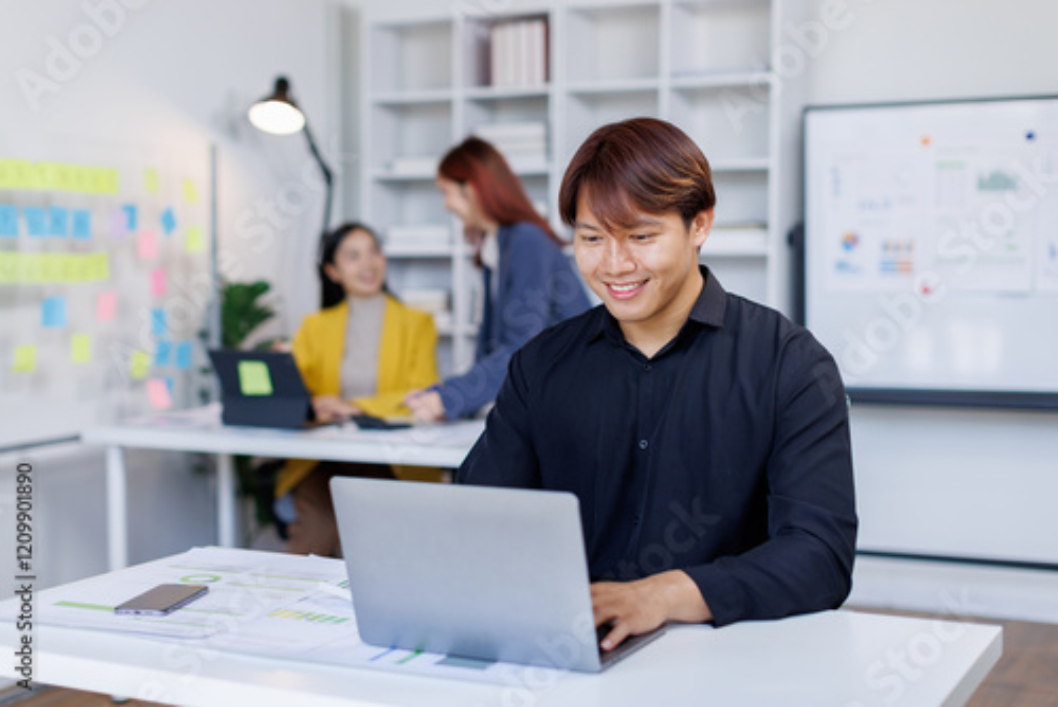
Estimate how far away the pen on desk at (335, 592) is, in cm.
160.0
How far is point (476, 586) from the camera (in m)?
1.258
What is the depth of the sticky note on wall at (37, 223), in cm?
346.5
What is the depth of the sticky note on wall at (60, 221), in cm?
354.7
